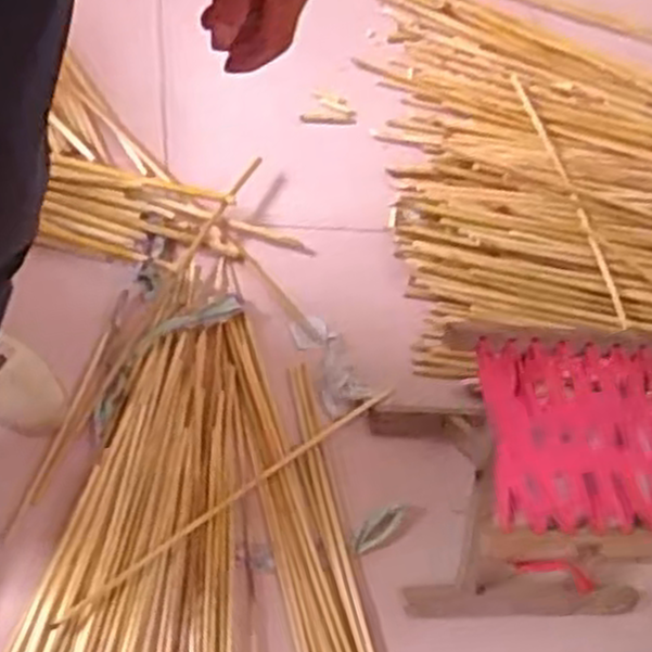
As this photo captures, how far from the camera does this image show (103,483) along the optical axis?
912 millimetres

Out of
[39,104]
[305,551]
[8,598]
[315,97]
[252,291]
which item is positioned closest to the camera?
[39,104]

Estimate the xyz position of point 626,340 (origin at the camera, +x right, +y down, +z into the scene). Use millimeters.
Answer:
(296, 18, 895)

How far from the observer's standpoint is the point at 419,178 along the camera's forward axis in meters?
1.225

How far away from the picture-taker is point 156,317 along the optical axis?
1026mm

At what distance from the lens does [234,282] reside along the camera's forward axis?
3.547ft

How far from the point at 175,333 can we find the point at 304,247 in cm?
21.5

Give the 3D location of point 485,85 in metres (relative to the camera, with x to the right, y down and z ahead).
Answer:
(0.225, -0.336, 1.342)

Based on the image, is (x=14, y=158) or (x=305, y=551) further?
(x=305, y=551)

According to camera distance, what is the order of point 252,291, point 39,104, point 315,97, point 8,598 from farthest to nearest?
point 315,97 → point 252,291 → point 8,598 → point 39,104

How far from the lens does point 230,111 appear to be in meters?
1.214

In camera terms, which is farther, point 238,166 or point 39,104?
point 238,166

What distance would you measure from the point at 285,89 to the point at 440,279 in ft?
1.146

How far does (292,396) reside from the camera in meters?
1.032

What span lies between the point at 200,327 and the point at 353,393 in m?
0.200

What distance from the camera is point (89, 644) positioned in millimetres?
830

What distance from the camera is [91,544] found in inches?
34.60

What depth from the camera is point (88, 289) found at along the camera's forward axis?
115.7cm

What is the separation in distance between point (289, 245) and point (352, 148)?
0.629 feet

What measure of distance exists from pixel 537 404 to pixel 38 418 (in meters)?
0.523

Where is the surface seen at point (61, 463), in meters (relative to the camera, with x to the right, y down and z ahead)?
(-0.289, 0.150, 0.919)

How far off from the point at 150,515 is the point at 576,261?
25.64 inches
